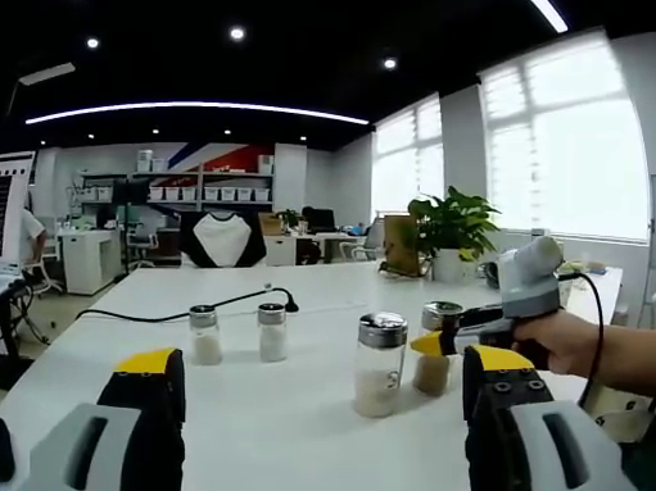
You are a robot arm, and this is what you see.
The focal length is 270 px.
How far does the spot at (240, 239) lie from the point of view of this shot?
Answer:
135.5 centimeters
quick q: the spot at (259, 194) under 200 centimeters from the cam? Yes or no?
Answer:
No
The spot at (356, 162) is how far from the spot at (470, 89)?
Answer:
280.7 centimeters
